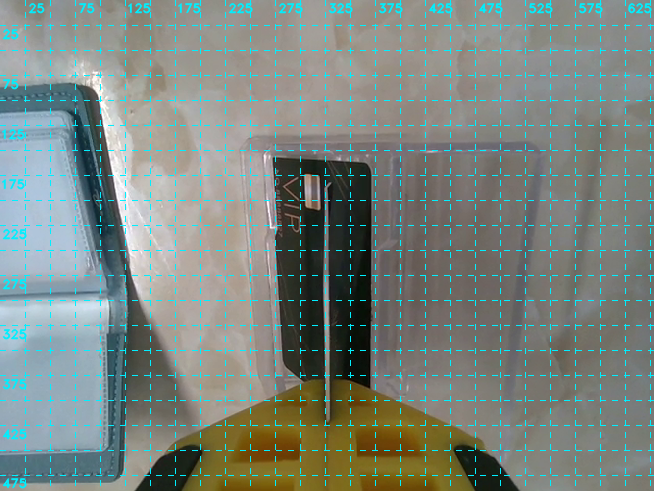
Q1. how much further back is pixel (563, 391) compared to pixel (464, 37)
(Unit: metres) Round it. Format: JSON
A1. {"estimate_m": 0.04}

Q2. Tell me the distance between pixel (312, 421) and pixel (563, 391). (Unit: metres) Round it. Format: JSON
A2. {"estimate_m": 0.15}

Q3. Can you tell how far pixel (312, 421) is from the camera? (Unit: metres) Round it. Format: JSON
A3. {"estimate_m": 0.07}

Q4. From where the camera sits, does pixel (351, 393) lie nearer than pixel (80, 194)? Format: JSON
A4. {"estimate": true}

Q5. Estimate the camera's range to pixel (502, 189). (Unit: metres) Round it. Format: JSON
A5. {"estimate_m": 0.15}

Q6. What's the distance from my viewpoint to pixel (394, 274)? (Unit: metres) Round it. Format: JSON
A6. {"estimate_m": 0.16}

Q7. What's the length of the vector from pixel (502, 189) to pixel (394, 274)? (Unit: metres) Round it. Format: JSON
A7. {"estimate_m": 0.05}

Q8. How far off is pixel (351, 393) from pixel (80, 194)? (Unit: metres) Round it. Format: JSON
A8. {"estimate_m": 0.13}

